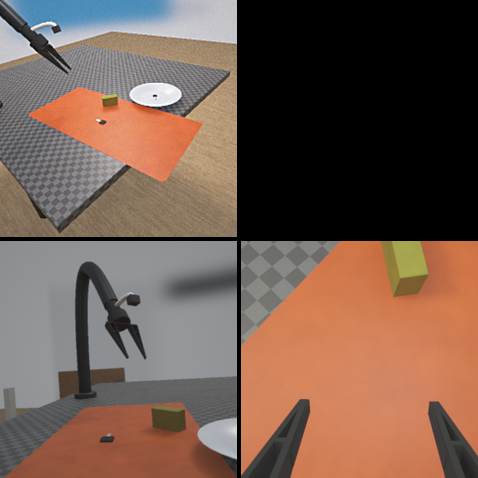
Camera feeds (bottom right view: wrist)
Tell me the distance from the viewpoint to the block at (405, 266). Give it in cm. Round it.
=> Close to 27 centimetres.
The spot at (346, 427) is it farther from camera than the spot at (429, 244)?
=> no
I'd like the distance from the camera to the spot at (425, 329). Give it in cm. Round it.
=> Approximately 30 centimetres.
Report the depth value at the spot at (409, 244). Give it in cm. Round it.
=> That's 28 centimetres.
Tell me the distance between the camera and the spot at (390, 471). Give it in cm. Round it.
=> 27 centimetres or so.
